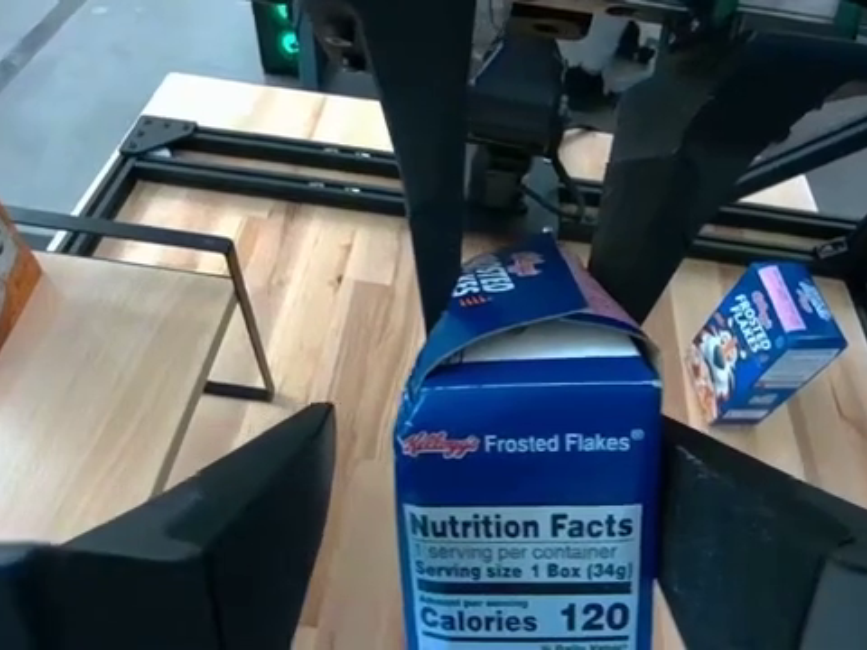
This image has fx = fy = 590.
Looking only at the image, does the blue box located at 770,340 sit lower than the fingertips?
no
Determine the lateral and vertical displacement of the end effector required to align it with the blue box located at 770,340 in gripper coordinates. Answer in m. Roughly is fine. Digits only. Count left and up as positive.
-0.22, -0.09
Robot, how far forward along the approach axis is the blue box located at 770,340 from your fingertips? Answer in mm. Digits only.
279
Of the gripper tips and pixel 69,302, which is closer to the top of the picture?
pixel 69,302
